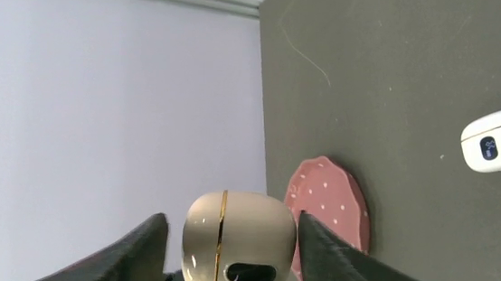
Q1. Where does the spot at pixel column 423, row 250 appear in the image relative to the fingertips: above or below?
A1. Below.

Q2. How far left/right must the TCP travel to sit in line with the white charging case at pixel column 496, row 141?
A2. Right by 20.0cm.

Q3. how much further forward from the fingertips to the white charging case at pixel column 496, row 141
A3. Roughly 11.1cm.

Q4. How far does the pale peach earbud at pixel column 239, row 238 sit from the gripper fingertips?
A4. Roughly 2.2cm.

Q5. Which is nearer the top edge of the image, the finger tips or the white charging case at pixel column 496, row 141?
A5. The white charging case at pixel column 496, row 141.

